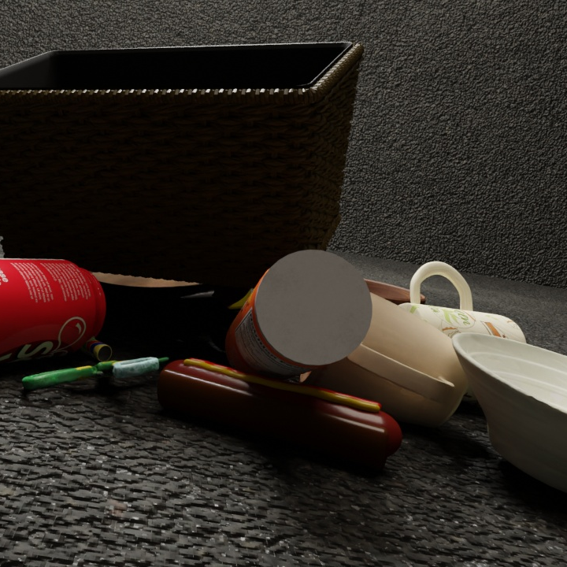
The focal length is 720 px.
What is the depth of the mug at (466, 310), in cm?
61.7
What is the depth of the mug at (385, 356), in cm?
52.1
